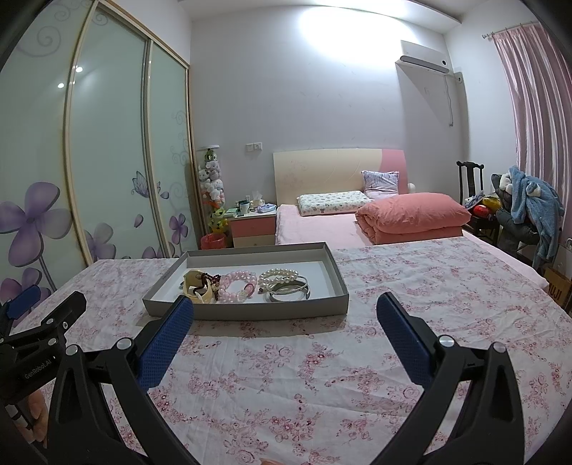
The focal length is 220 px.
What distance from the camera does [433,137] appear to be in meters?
2.106

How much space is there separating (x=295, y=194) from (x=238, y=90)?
4.313ft

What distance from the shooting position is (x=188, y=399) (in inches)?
6.61

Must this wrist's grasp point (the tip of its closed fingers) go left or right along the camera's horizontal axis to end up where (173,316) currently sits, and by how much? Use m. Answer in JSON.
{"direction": "left", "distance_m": 0.051}

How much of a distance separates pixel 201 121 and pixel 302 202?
143.9 centimetres

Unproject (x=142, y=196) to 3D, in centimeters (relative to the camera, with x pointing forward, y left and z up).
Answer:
(133.8, 103.5, 25.9)

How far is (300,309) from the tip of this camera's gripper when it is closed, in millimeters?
175

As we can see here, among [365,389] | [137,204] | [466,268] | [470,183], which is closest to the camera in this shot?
[365,389]

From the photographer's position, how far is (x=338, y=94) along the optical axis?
2.008 meters

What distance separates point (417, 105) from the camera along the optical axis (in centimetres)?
200.0

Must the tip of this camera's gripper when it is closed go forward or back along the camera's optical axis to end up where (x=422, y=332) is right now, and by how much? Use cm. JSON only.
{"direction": "back", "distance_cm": 6.2}

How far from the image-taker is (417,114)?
2033 mm

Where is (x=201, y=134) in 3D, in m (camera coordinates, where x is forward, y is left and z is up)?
(2.125, 0.919, 1.073)

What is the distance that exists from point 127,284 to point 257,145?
205.6 centimetres

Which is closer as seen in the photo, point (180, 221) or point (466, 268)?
point (466, 268)

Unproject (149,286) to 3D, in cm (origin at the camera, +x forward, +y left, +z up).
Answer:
(39.6, 29.0, -11.5)

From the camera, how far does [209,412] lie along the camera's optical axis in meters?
0.156

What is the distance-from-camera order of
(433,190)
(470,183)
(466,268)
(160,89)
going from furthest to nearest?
(433,190)
(470,183)
(160,89)
(466,268)

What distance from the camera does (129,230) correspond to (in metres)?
1.180

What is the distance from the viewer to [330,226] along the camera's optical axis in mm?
1583

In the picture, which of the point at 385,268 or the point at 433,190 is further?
the point at 433,190

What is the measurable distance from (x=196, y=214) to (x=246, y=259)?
2.021 metres

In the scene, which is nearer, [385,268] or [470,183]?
[385,268]

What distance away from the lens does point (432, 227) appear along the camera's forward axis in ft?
3.600

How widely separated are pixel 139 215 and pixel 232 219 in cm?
92.3

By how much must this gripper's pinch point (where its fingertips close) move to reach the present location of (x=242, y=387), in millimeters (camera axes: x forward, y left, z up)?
(61, 47, -129)

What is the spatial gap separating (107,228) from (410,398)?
55.67 inches
